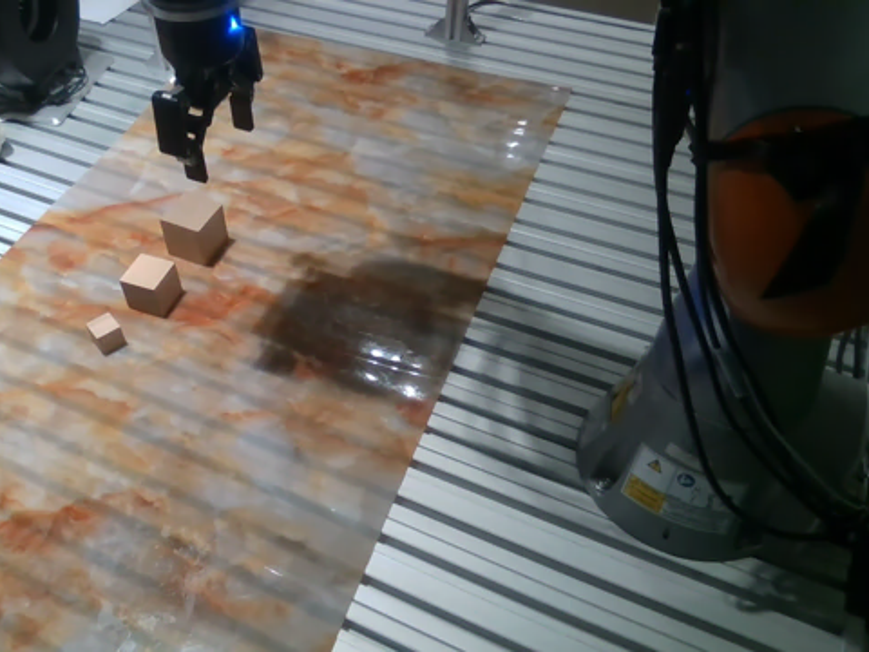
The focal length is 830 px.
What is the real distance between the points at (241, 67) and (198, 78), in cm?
10.8
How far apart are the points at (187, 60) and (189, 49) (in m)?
0.011
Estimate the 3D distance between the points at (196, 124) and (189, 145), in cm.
2.3
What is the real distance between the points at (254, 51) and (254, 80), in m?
0.034
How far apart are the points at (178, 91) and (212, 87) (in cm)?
3.7
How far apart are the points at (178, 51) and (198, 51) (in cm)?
1.9
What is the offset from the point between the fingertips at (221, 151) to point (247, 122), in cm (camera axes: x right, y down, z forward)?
2.4, -3.3, 1.6
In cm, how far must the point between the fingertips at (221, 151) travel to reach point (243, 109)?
4.9
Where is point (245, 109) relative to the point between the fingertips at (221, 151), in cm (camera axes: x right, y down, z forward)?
2.3, -4.3, 0.5
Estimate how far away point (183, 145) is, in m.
0.747
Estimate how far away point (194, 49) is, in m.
0.712
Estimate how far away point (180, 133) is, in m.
0.736
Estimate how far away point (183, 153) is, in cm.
75.1
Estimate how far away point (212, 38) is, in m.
0.708
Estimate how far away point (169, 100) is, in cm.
72.1
